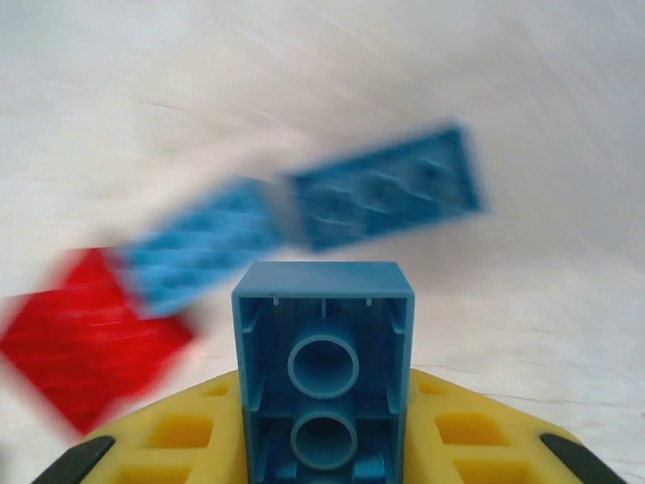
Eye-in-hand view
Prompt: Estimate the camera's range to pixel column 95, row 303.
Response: 16.3 centimeters

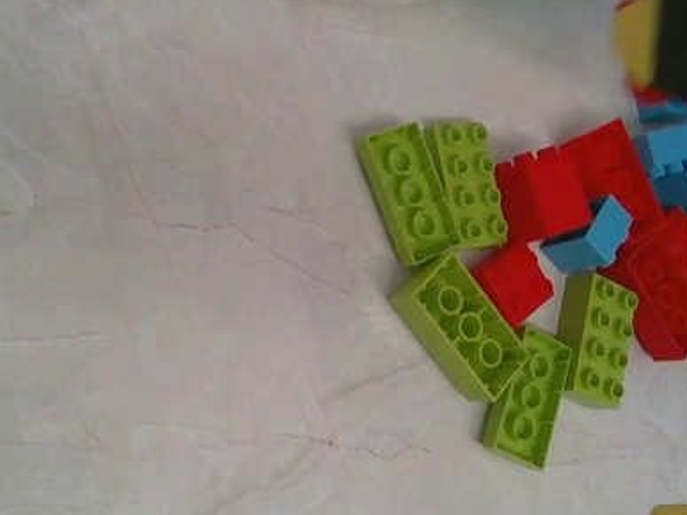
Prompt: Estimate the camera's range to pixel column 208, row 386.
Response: 28.2 centimeters

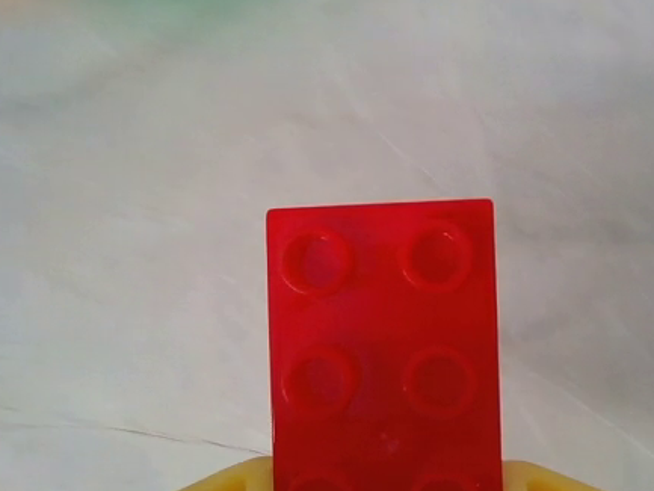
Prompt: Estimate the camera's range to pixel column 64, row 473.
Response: 22.9 centimeters

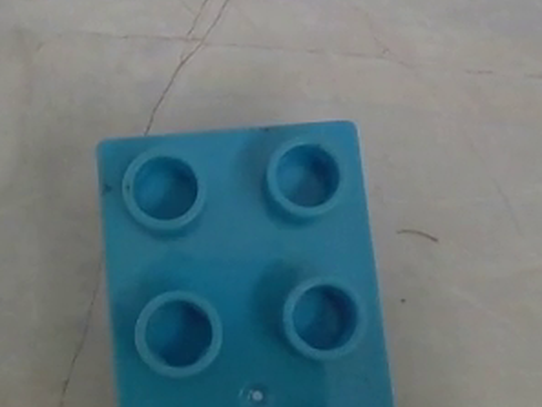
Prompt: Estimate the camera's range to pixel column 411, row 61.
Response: 11.3 centimeters

